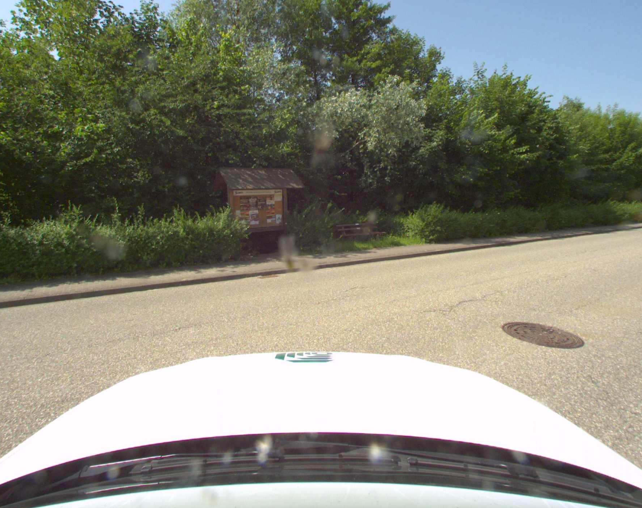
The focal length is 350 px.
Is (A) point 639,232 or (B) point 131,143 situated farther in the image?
(A) point 639,232

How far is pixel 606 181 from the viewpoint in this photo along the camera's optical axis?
104 feet

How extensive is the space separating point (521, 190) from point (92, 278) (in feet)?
73.1

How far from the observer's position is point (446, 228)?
46.2ft

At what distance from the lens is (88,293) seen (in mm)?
6187

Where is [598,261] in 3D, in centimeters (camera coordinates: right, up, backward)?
(727, -13, -985)

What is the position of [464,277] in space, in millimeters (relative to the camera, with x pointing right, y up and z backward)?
(2938, -454, -7608)

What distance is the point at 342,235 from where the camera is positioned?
44.0 ft

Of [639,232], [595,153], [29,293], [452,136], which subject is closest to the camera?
[29,293]

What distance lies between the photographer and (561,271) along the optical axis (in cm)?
833

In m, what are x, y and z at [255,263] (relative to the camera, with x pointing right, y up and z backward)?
(-1.75, -0.23, -9.16)

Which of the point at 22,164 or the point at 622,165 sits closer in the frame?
the point at 22,164

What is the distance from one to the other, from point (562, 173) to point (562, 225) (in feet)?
12.6

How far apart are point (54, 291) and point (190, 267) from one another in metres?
2.90

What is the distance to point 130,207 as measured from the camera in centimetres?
937

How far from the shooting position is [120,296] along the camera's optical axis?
6173 mm

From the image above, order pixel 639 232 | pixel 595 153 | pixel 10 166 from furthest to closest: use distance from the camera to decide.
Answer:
1. pixel 595 153
2. pixel 639 232
3. pixel 10 166

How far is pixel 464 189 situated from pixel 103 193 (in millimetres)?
16509

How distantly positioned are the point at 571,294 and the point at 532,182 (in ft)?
64.9

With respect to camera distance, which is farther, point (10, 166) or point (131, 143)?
point (131, 143)

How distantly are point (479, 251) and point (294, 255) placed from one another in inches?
258

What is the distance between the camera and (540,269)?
8.56 metres

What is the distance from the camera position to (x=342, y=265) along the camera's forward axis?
9.54 meters
